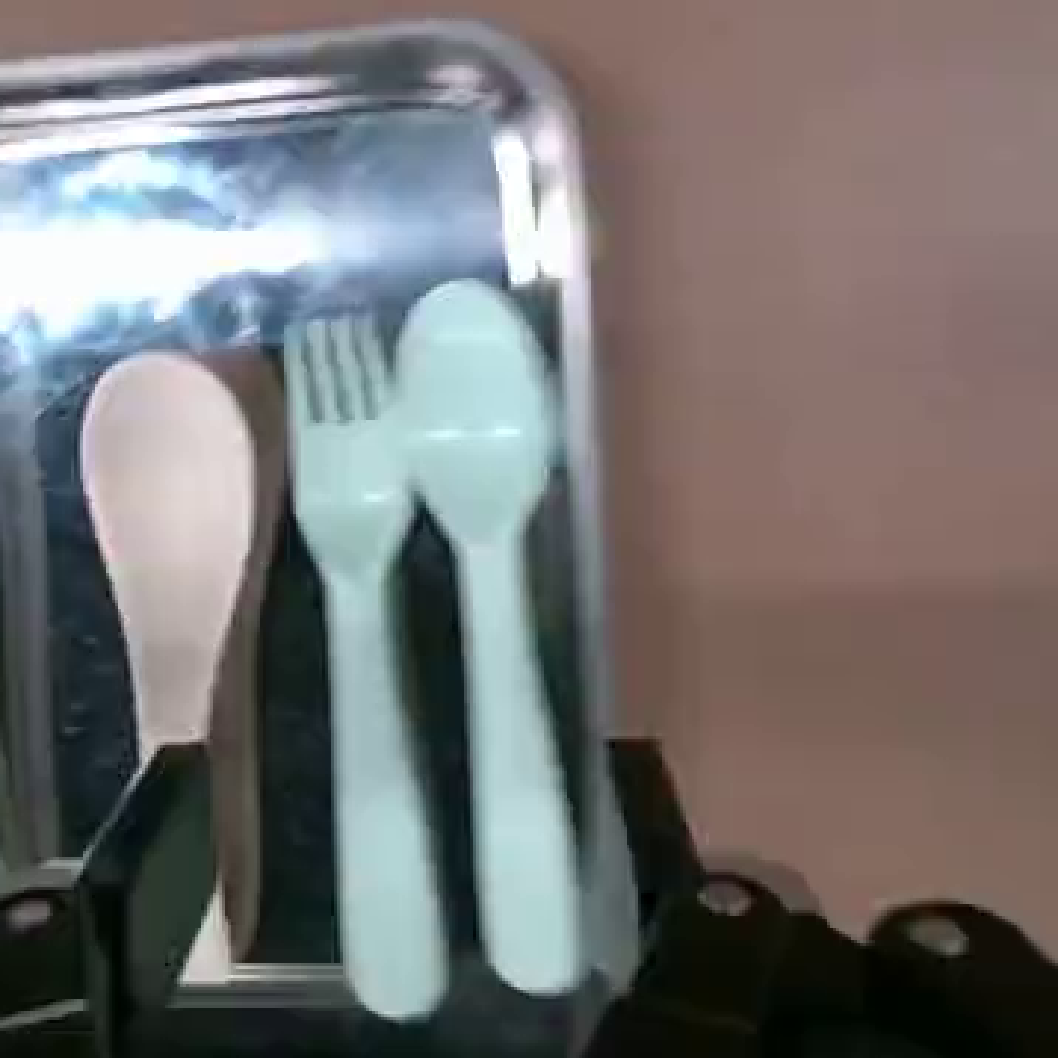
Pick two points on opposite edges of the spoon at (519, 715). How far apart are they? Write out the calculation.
Actual size ≈ 15.9 cm
Opposite edges: (458, 281), (559, 992)
Size in the image = √((559 − 458)² + (992 − 281)²) = 718 px
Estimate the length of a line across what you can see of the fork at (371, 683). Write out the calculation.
Actual size ≈ 15.7 cm
Opposite edges: (332, 317), (408, 1013)
Size in the image = √((408 − 332)² + (1013 − 317)²) = 700 px
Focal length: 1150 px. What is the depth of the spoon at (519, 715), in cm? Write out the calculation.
Depth = focal length × actual size ÷ size in the image = 1150 × 15.9 ÷ 718 = 25.5 cm
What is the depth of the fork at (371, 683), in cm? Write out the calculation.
Depth = focal length × actual size ÷ size in the image = 1150 × 15.7 ÷ 700 = 25.8 cm
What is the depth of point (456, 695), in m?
0.26
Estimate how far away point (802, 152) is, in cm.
24.4
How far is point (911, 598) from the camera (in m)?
0.25
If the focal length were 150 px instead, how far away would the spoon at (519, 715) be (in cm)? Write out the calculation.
Depth = focal length × actual size ÷ size in the image = 150 × 15.9 ÷ 718 = 3.3 cm
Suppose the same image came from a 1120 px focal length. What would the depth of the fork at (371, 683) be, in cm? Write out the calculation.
Depth = focal length × actual size ÷ size in the image = 1120 × 15.7 ÷ 700 = 25.1 cm
